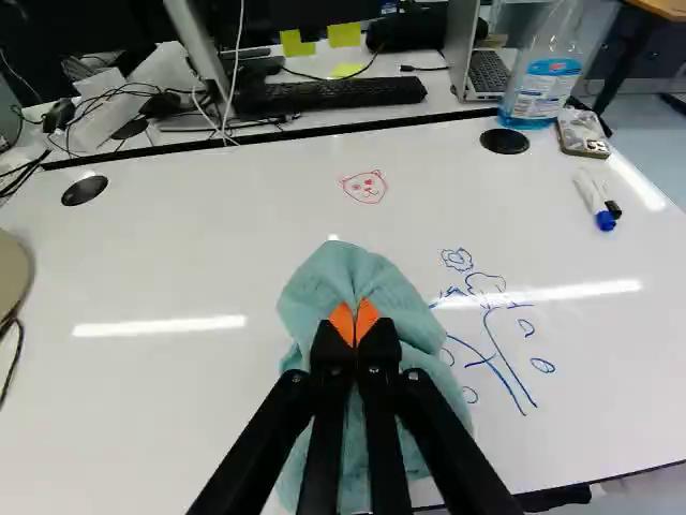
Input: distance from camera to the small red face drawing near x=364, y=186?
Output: 44.7 cm from the camera.
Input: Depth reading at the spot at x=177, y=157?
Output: Estimated at 53.0 cm.
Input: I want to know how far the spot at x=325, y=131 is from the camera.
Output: Roughly 56.2 cm.
